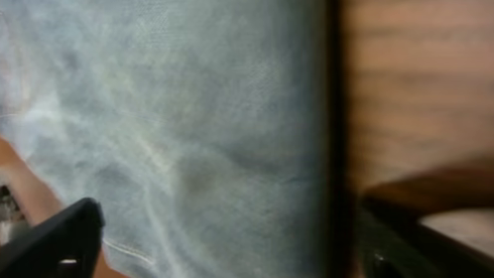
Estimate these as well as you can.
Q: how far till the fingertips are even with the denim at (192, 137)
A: About 28 millimetres
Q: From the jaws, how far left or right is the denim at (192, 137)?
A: 13 millimetres left
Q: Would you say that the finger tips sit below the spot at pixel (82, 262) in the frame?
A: No
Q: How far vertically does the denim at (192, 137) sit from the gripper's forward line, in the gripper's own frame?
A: 10 millimetres up
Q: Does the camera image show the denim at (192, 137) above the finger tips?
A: Yes
